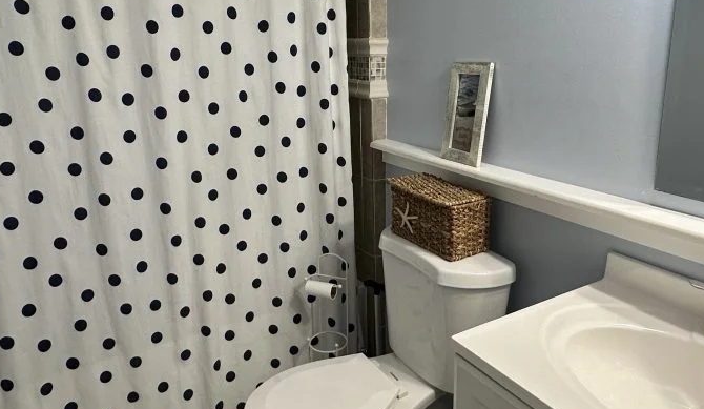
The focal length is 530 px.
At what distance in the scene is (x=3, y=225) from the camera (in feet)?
4.88

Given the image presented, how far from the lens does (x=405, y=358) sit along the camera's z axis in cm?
164

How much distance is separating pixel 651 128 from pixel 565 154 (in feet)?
0.74

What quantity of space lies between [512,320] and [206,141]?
110cm

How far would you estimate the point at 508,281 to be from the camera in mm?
1417

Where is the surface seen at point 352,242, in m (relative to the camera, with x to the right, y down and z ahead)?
(0.00, 0.14, 2.09)

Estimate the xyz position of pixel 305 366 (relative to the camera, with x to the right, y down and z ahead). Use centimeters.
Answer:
(-14, 48, 163)

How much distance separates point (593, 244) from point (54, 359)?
1.57 m

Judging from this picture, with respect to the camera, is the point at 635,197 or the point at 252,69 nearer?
the point at 635,197

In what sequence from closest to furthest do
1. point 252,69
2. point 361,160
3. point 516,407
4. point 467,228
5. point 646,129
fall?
point 516,407
point 646,129
point 467,228
point 252,69
point 361,160

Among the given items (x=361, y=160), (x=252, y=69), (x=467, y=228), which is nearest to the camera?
(x=467, y=228)

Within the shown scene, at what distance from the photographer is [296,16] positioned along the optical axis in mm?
1756

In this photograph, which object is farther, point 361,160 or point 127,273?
point 361,160

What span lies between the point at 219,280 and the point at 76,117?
27.4 inches

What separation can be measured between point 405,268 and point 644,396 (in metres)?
0.69

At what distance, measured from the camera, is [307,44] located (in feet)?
5.93

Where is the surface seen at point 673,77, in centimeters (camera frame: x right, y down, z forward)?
(66, -26, 106)

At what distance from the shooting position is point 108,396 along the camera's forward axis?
5.75 ft

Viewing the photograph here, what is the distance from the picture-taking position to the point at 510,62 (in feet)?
4.63

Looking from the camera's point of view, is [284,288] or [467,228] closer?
[467,228]

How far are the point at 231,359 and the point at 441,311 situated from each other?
0.87 m

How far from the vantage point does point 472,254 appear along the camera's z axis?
4.85 ft

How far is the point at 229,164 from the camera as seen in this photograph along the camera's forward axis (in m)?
1.77
